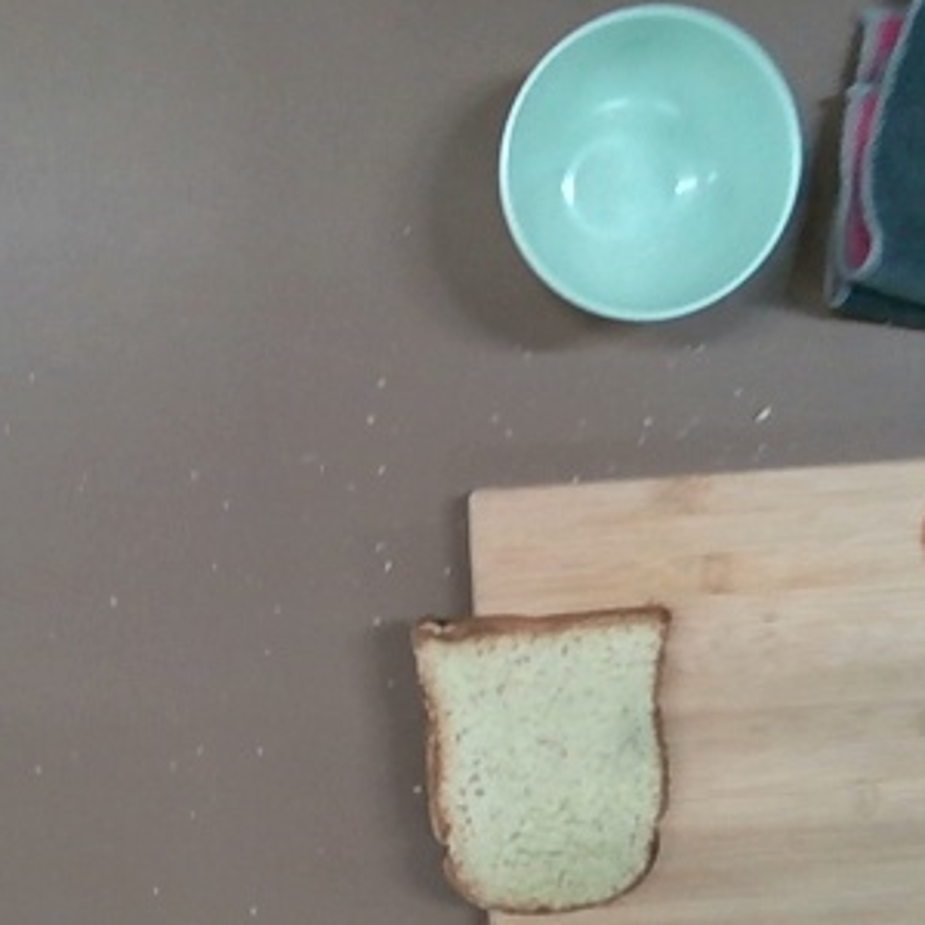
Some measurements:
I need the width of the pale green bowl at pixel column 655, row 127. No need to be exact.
About 12 centimeters across.
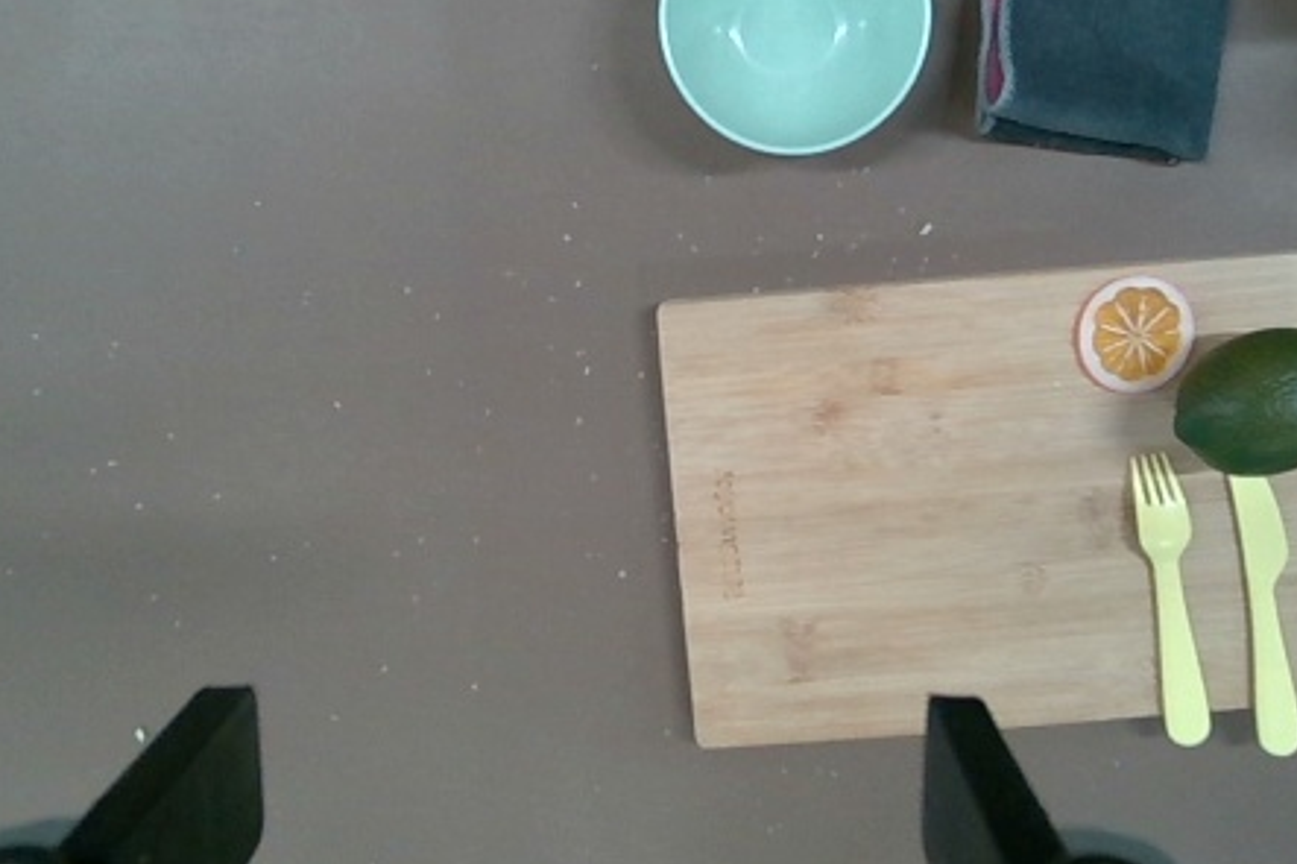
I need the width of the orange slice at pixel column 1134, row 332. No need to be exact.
About 6 centimeters across.
